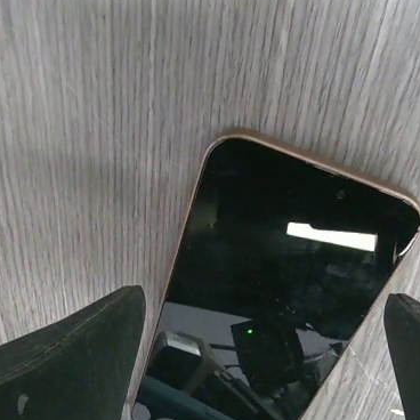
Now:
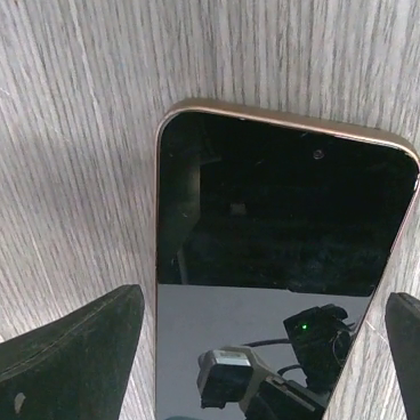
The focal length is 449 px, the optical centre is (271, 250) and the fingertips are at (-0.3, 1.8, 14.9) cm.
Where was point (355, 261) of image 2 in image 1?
[352, 291]
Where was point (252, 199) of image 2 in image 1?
[277, 222]
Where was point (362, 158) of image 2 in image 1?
[376, 203]
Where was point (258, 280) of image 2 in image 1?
[264, 295]
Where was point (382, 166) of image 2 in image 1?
[391, 213]
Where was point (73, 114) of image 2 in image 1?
[128, 119]
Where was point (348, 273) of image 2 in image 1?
[344, 300]
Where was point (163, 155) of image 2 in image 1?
[206, 172]
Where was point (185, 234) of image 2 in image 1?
[208, 240]
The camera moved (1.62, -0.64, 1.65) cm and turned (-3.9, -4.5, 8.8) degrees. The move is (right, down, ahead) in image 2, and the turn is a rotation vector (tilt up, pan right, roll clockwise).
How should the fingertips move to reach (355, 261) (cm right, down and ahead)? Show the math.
Same point in image 1: (352, 291)
Lens distortion: small
Without the rotation = (352, 291) rotated by (3.9, 4.5, -8.8) degrees = (392, 245)
Shift in x = 392 - 355 = 37 px
Pixels from centre = 392 - 271 = 121 px
Depth = (focal length * move right - pixels from centre * move ahead) / shift = (449 * 1.62 - 121 * 1.65) / 37 = (727.38 - 199.65) / 37 = 527.73 / 37 = 14.3 cm
Right of the camera = (x - centre x) * depth / focal length = (355 - 271) * 14.3 / 449 = 2.7 cm
Down from the camera = (y - centre y) * depth / focal length = (261 - 250) * 14.3 / 449 = 0.4 cm
From the fingertips = (right, down, depth) - fingertips = (2.7, 0.4, 14.3) - (-0.3, 1.8, 14.9) = (3.0, -1.4, -0.6) cm
Would the fingertips close on that exact spot? maybe
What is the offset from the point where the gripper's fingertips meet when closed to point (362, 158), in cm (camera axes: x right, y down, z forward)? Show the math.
Same point in image 1: (376, 203)
Lens distortion: small
Without the rotation = (376, 203) rotated by (3.9, 4.5, -8.8) degrees = (404, 152)
Shift in x = 404 - 362 = 42 px
Pixels from centre = 404 - 271 = 133 px
Depth = (focal length * move right - pixels from centre * move ahead) / shift = (449 * 1.62 - 133 * 1.65) / 42 = (727.38 - 219.45) / 42 = 507.93 / 42 = 12.1 cm
Right of the camera = (x - centre x) * depth / focal length = (362 - 271) * 12.1 / 449 = 2.5 cm
Down from the camera = (y - centre y) * depth / focal length = (158 - 250) * 12.1 / 449 = -2.5 cm
From the fingertips = (right, down, depth) - fingertips = (2.5, -2.5, 12.1) - (-0.3, 1.8, 14.9) = (2.8, -4.3, -2.8) cm
Would the fingertips close on that exact spot? no
